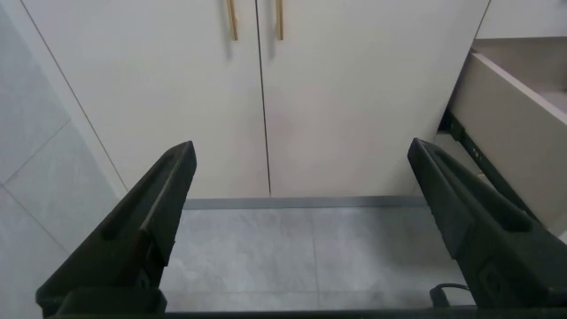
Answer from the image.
<question>Could you estimate how far the closed double doors @ (354, 89) is from the camera, in cm?</question>
<answer>62.6 centimeters</answer>
<question>Could you estimate how far the surface at (415, 63) is from the camera, in cm?</question>
<answer>59.0 centimeters</answer>
<question>Could you estimate how far the surface at (542, 247) is from the camera, in cm?</question>
<answer>6.9 centimeters</answer>
<question>Could you estimate how far the surface at (267, 205) is from the camera, in cm?</question>
<answer>97.3 centimeters</answer>
<question>Could you estimate how far the surface at (381, 189) is from the camera, in cm?</question>
<answer>86.7 centimeters</answer>
<question>Could you estimate how far the surface at (97, 169) is from the camera, in cm?</question>
<answer>74.0 centimeters</answer>
